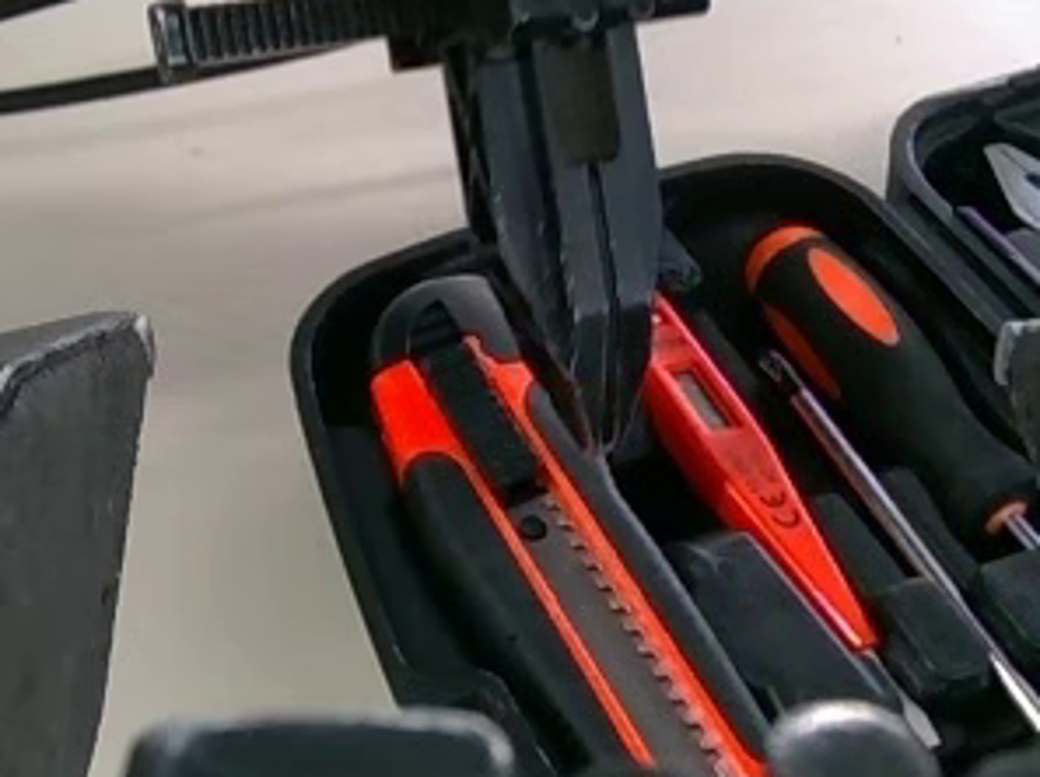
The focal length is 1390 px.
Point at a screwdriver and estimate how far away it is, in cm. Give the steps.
Location: (859, 344)
Edge pixels: (861, 432), (942, 360)
Span in the image = sqrt((942 - 861)^2 + (432 - 360)^2) = 108 px
True span: about 2.2 cm
Depth = focal length * true span / span in the image = 1390 * 2.2 / 108 = 28.3 cm
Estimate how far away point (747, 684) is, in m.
0.233
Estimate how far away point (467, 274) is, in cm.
29.2
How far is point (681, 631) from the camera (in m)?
0.235
